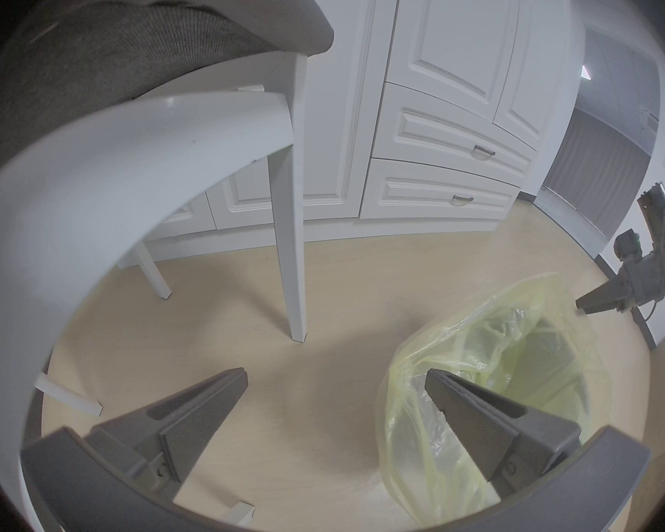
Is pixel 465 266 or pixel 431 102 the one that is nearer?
pixel 431 102

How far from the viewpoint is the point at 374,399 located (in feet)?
1.01

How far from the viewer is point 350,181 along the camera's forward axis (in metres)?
0.49

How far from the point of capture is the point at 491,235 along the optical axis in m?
0.80

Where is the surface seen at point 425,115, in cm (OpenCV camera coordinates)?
(23.0, -38.0, 39.6)

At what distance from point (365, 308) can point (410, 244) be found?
1.097 feet

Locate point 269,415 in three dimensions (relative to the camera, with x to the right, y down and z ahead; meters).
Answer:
(-0.108, 0.251, 0.274)

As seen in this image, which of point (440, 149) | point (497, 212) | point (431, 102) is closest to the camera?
point (431, 102)

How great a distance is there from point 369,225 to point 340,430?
21.70 inches

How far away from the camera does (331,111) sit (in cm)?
36.3

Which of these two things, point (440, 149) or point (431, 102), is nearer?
point (431, 102)

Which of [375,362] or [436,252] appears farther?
[436,252]

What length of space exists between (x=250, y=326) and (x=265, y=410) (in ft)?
0.58

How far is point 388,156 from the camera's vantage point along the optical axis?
0.46 metres

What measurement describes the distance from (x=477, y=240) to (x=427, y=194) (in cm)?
39.5

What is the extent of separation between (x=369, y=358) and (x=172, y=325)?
1.460 feet

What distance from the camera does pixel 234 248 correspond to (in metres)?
0.55

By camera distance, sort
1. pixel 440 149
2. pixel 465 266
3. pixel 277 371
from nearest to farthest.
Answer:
pixel 277 371
pixel 440 149
pixel 465 266

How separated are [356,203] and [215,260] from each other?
0.43 meters

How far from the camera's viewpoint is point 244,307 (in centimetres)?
42.7

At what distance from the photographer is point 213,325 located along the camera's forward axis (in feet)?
1.26

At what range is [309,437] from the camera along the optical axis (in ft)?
0.84

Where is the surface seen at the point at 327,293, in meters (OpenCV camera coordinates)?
(-0.012, 0.066, 0.480)
